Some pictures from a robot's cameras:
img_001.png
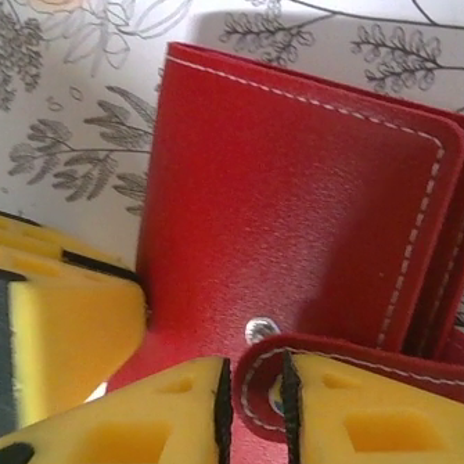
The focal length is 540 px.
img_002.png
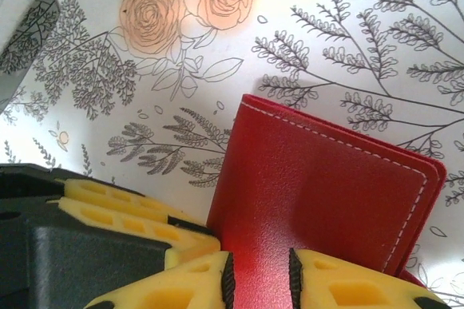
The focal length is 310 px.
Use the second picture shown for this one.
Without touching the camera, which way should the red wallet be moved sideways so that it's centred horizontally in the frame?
left
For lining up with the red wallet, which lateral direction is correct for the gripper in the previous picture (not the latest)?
right
